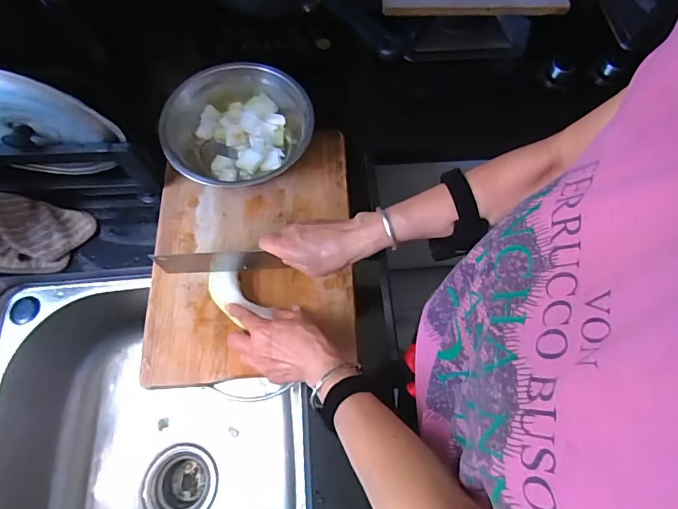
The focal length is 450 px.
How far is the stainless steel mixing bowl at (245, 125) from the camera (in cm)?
67.5
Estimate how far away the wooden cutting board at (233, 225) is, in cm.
63.7
